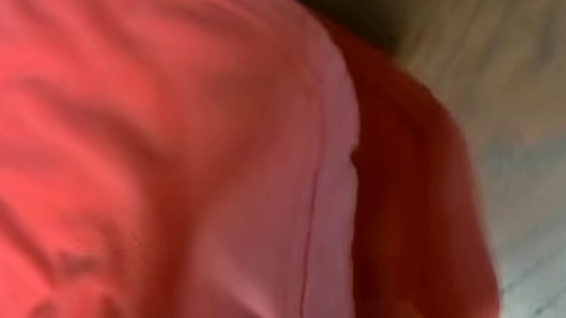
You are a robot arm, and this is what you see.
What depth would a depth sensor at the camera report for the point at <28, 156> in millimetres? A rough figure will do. 349
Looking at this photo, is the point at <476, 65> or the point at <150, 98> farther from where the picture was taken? point at <150, 98>
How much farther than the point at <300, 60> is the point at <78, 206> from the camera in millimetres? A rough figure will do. 61
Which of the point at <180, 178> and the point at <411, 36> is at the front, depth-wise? point at <411, 36>
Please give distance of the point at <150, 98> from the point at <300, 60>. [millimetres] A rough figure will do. 82
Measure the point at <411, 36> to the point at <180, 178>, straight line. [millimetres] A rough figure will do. 137
